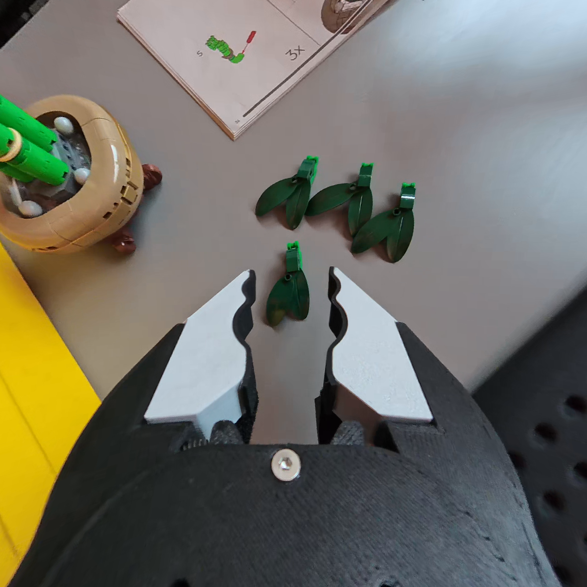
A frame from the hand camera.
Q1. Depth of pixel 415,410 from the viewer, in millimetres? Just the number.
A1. 64

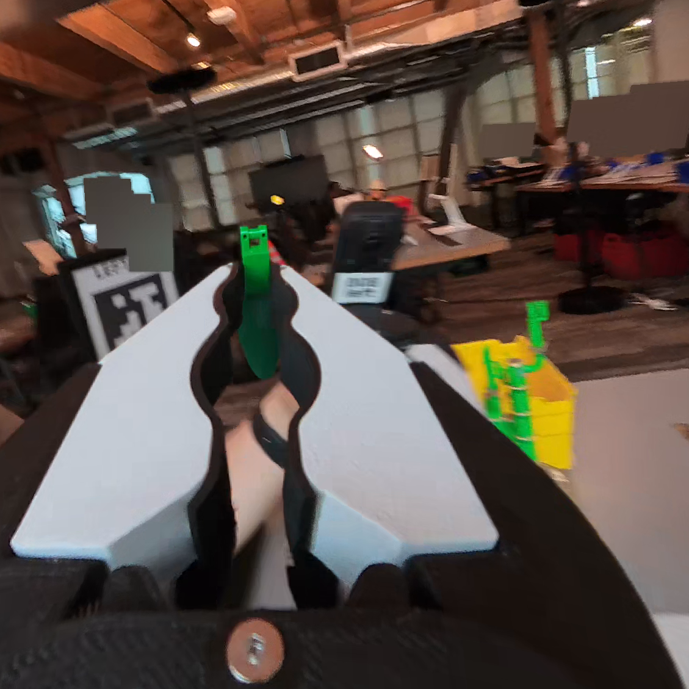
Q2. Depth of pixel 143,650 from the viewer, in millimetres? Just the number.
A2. 50

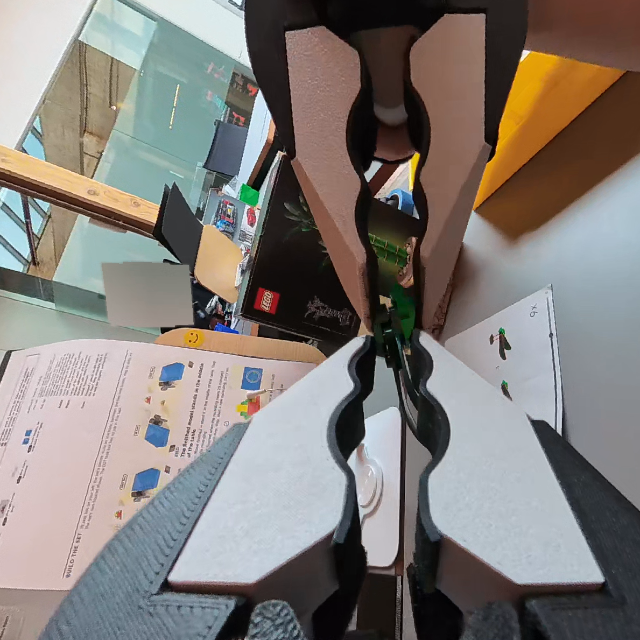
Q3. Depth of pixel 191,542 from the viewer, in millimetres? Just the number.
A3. 70

